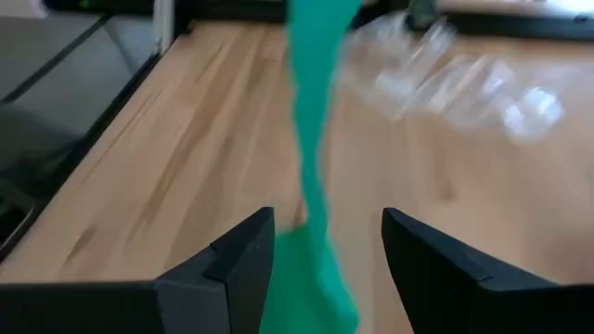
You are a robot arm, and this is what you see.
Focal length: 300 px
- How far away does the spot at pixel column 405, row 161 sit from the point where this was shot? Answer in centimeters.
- It's about 32.9 cm away.
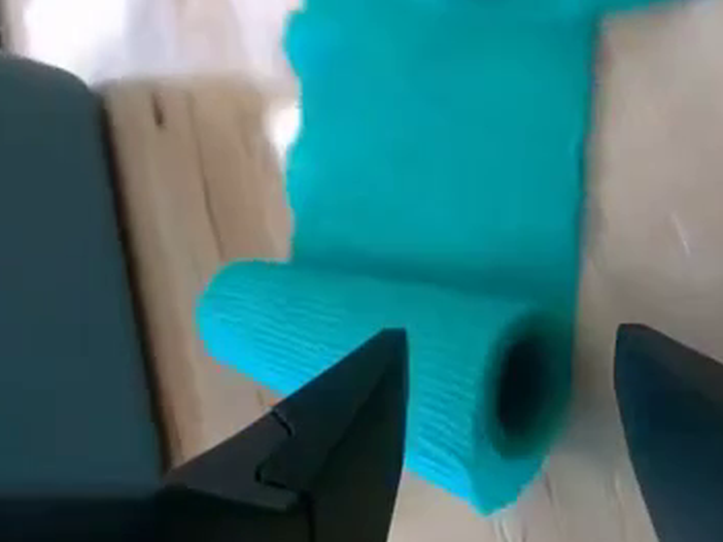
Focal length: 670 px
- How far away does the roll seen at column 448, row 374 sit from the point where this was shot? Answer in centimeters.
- It's about 12.3 cm away.
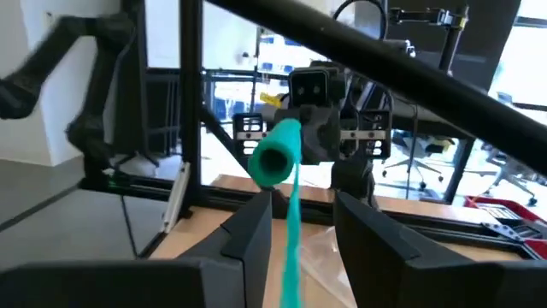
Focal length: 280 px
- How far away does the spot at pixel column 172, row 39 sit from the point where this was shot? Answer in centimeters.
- It's about 253.5 cm away.
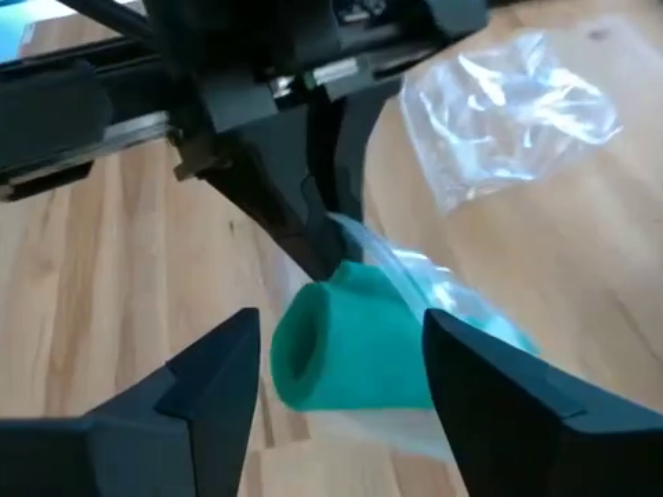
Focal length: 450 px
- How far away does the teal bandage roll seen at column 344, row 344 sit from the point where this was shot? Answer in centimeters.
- It's about 13.7 cm away.
